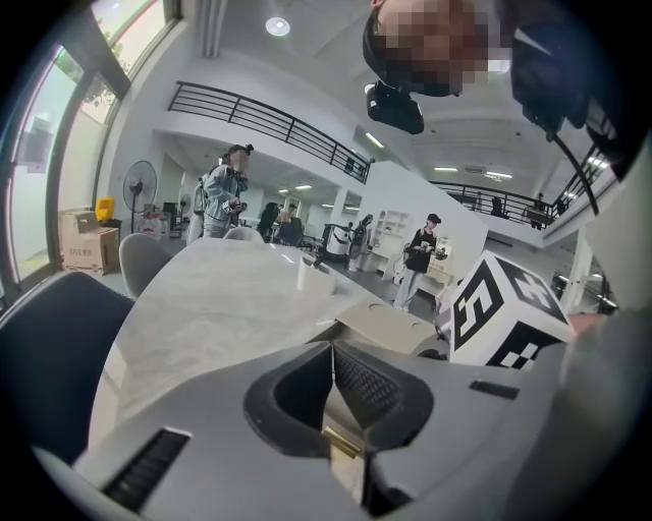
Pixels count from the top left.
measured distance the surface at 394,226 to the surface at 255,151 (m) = 3.99
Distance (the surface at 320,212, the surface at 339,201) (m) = 3.13
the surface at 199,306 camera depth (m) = 0.25
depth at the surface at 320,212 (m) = 7.61
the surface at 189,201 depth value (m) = 4.96
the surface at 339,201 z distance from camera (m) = 4.64
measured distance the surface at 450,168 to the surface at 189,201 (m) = 11.36
